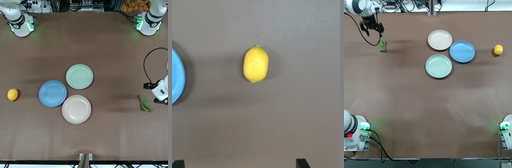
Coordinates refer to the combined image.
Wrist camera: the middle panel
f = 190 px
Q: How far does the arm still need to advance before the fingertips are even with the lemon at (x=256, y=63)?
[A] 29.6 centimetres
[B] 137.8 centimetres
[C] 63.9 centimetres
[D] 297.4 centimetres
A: [A]
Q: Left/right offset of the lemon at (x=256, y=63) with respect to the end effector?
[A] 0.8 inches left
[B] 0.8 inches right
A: [B]
